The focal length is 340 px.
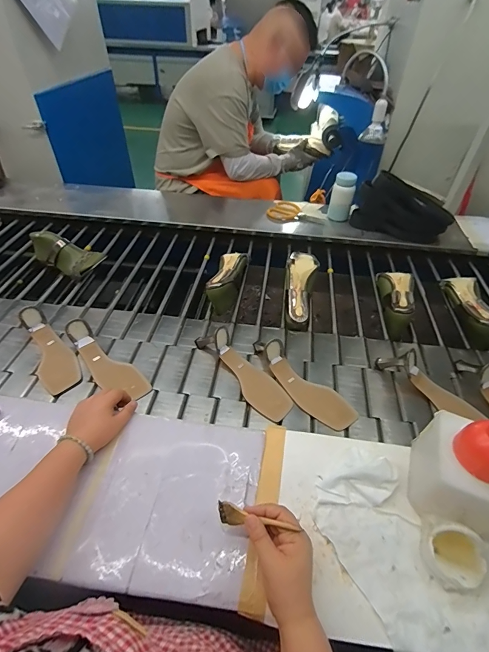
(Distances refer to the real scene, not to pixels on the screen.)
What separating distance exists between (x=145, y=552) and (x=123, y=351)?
418 mm

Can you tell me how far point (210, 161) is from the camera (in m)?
1.285

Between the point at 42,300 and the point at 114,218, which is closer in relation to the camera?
the point at 42,300

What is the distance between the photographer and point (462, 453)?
0.436 m

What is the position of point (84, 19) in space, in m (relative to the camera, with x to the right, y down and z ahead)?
(-0.629, -1.199, 1.341)

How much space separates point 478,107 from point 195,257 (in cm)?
95.1

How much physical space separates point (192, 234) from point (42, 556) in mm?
903

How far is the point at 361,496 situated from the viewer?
1.663 ft

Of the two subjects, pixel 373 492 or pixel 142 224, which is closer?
pixel 373 492

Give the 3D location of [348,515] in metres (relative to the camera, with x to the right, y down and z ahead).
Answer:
(0.149, 0.271, 0.491)

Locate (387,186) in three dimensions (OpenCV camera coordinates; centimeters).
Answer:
(42.5, -41.4, 101.4)

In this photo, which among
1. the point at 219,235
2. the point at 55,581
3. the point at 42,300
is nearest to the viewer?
the point at 55,581

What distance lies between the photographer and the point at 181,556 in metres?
0.467

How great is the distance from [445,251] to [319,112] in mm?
924

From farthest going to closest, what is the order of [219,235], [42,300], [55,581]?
[219,235]
[42,300]
[55,581]

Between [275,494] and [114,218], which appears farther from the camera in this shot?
[114,218]

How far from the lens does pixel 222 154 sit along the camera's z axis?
121.8 cm

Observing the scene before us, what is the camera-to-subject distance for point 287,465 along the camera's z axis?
0.541 metres

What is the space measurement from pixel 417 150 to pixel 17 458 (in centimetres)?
137.8

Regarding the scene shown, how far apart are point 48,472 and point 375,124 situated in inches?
49.26

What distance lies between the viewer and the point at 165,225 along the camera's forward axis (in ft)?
3.744

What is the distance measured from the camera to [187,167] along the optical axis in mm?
1303

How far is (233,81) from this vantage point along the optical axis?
3.635ft
